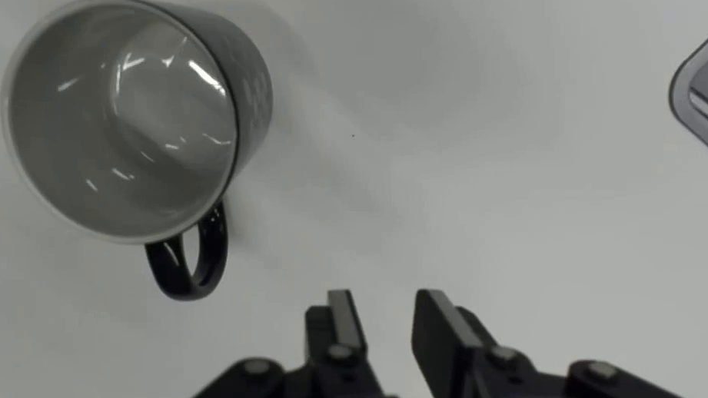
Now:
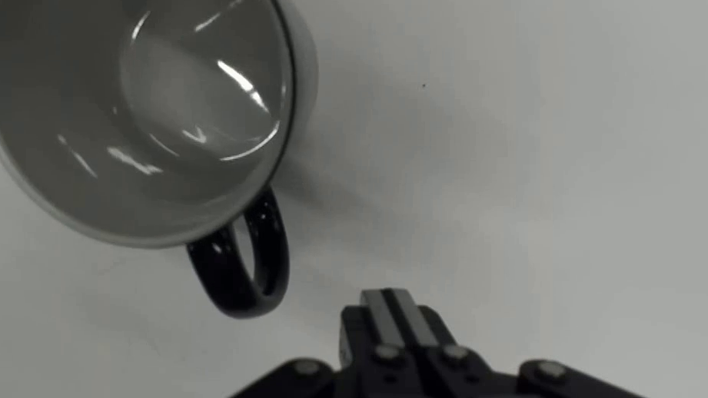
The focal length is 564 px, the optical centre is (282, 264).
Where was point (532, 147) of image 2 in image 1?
[428, 197]
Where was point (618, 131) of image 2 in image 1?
[493, 196]
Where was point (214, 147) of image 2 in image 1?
[182, 157]
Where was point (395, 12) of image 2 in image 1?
[337, 75]
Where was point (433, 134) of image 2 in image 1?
[355, 174]
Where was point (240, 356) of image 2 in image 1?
[177, 326]
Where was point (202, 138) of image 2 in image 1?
[169, 146]
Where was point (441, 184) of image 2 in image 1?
[356, 213]
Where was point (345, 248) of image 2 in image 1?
[274, 252]
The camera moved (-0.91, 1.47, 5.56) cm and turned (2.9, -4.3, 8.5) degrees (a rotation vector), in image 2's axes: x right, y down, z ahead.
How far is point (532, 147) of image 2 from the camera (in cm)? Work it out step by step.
Same point in image 1: (428, 197)
Lens distortion: small
With the camera's turn undone = (428, 197) rotated by (-2.9, 4.3, -8.5) degrees = (463, 200)
Shift in x = 463 - 532 = -69 px
Pixels from centre = 463 - 282 = 181 px
Depth = (focal length * move right - pixels from centre * move ahead) / shift = (564 * (-0.91) - 181 * 5.56) / (-69) = (-513.24 - 1006.36) / (-69) = -1519.6 / (-69) = 22.0 cm
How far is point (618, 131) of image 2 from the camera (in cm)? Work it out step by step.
Same point in image 1: (493, 196)
Lens distortion: small
With the camera's turn undone = (493, 196) rotated by (-2.9, 4.3, -8.5) degrees = (530, 189)
Shift in x = 530 - 618 = -88 px
Pixels from centre = 530 - 282 = 248 px
Depth = (focal length * move right - pixels from centre * move ahead) / shift = (564 * (-0.91) - 248 * 5.56) / (-88) = (-513.24 - 1378.88) / (-88) = -1892.12 / (-88) = 21.5 cm
